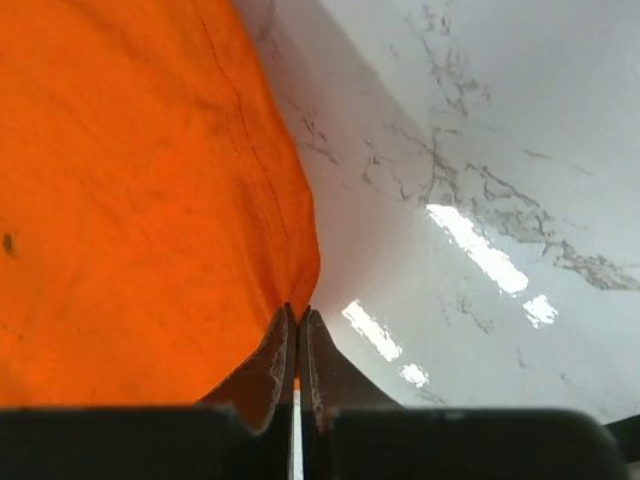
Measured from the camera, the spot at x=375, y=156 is 7 inches away.
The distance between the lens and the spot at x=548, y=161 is 6 inches.
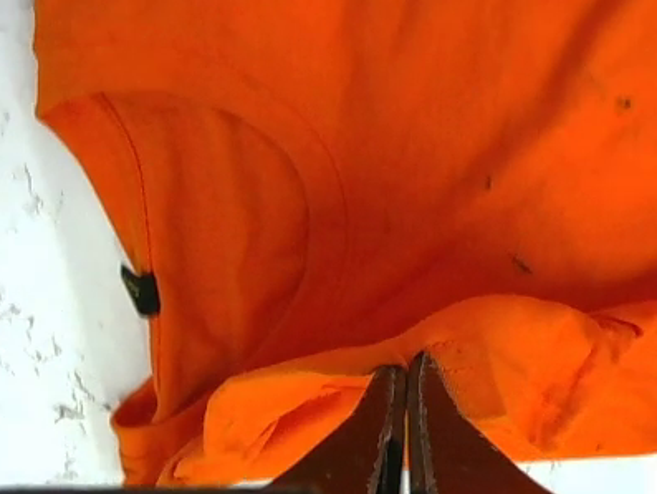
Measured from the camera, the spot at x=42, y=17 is 9 inches away.
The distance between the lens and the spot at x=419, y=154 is 10 inches.
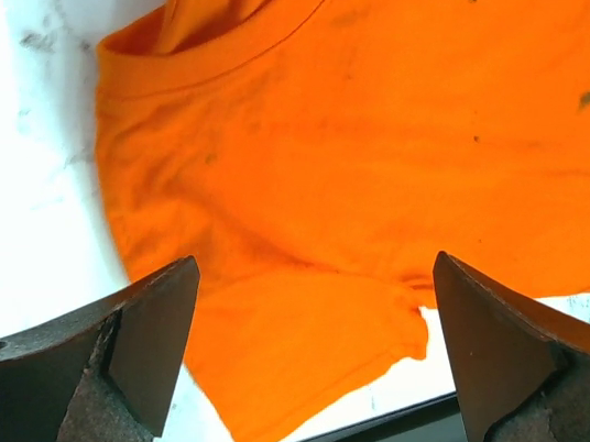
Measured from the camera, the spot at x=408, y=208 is 11 inches away.
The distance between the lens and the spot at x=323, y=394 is 13 inches.
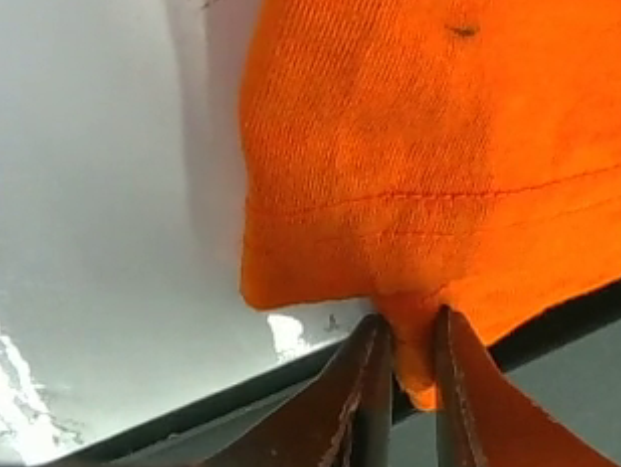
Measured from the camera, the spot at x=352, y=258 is 5 inches away.
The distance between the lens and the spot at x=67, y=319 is 5 inches.
